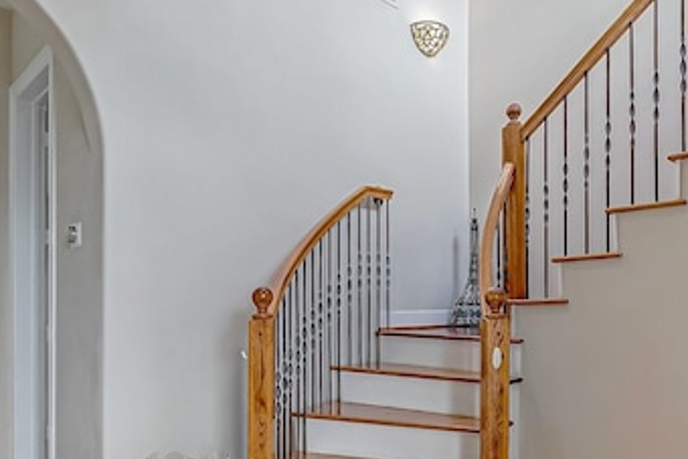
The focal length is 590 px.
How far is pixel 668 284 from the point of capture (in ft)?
8.00

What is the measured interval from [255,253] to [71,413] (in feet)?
3.80

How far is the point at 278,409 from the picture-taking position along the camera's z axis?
8.36ft

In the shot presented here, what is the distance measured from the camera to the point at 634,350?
2.50 meters

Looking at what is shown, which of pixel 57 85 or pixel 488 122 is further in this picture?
pixel 488 122

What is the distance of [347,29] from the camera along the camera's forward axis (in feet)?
12.1

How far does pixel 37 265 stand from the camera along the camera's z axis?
3647 mm

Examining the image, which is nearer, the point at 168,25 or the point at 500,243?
the point at 168,25

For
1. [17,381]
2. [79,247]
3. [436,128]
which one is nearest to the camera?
[79,247]

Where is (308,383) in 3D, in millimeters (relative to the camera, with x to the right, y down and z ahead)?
(-187, 811, 3018)

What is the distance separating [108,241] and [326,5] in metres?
1.94

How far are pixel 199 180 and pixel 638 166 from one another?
2615 millimetres

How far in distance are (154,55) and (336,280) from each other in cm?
143

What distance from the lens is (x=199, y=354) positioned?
265cm

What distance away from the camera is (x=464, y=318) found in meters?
3.91

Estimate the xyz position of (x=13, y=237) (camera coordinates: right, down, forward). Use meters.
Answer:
(-2.05, 0.06, 3.60)

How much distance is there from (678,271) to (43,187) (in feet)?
11.6

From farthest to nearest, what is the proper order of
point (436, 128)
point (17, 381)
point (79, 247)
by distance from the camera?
point (436, 128) → point (17, 381) → point (79, 247)

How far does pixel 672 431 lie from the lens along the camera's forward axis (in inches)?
92.7

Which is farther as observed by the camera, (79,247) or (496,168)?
(496,168)

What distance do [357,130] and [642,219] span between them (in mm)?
1689

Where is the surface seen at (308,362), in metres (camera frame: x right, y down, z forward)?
(-0.19, 0.70, 3.01)

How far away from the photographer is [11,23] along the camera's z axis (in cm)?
386
